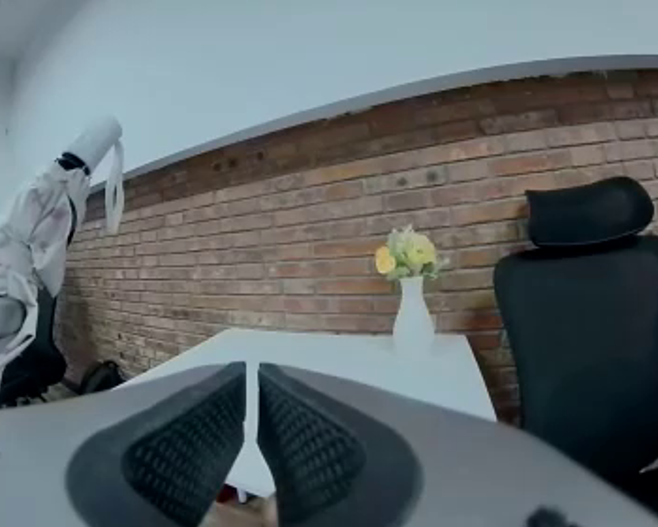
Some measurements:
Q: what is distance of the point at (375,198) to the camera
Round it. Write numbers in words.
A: Thirty-four inches.
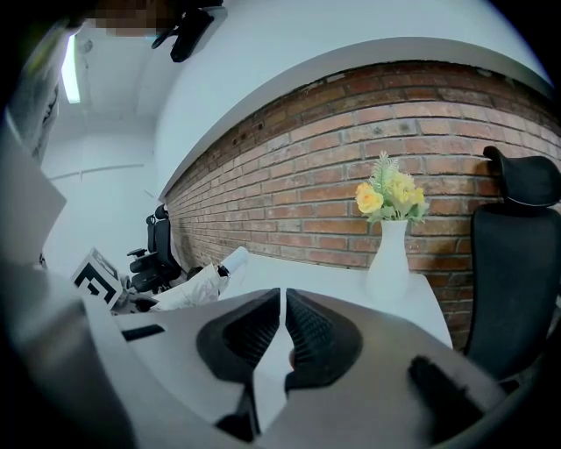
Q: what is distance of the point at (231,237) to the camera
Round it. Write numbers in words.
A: Thirty-three inches.
